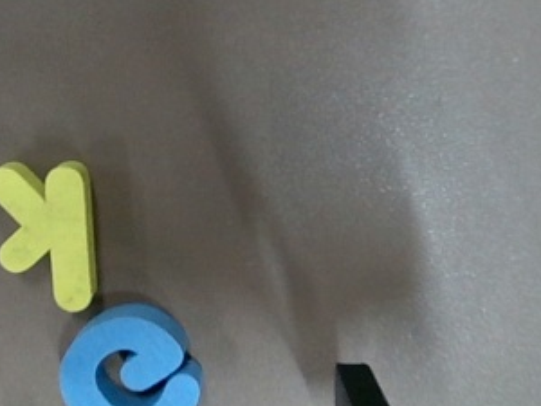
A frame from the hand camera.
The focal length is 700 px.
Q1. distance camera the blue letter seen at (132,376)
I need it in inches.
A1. ~6.4 in

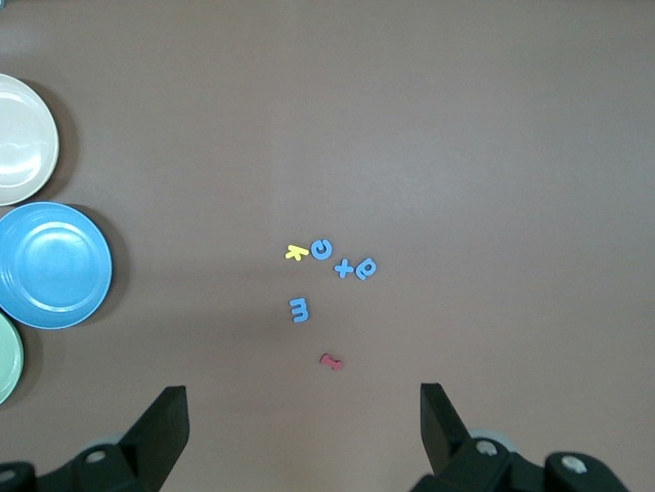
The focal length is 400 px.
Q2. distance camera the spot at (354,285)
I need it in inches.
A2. ~24.8 in

